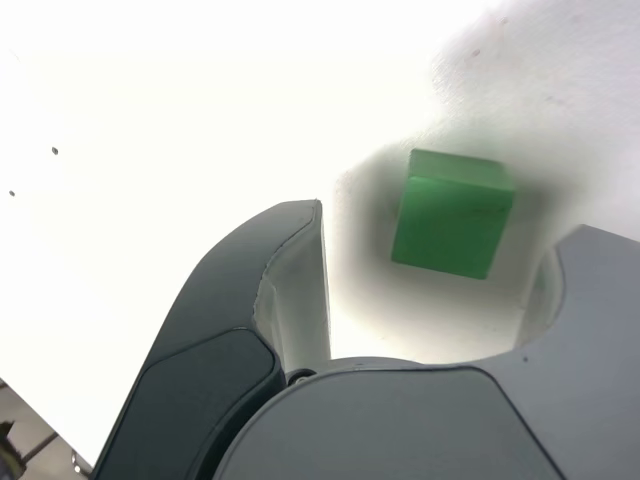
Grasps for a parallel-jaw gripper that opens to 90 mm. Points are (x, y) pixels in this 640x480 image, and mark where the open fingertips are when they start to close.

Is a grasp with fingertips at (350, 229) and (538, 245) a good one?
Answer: Yes

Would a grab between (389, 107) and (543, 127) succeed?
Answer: No

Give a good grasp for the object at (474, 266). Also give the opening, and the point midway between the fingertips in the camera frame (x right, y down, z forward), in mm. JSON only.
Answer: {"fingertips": [[378, 193], [517, 212]], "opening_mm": 62, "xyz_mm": [59, -17, 179]}

